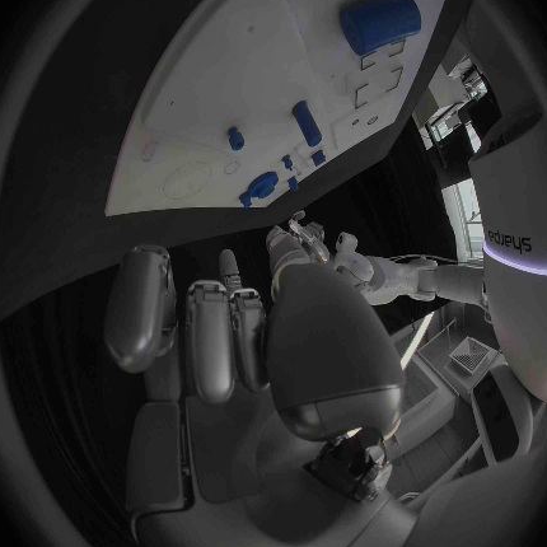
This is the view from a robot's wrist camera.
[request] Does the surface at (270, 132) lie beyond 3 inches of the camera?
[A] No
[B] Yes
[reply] [B] Yes
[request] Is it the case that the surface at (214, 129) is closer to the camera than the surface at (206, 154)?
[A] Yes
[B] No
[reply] [A] Yes
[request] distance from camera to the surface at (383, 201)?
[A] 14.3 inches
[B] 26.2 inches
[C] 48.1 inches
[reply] [C] 48.1 inches
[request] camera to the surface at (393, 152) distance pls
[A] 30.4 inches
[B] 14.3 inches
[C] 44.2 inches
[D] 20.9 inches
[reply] [C] 44.2 inches
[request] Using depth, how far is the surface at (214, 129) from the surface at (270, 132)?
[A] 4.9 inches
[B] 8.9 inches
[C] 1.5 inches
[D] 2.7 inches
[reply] [D] 2.7 inches
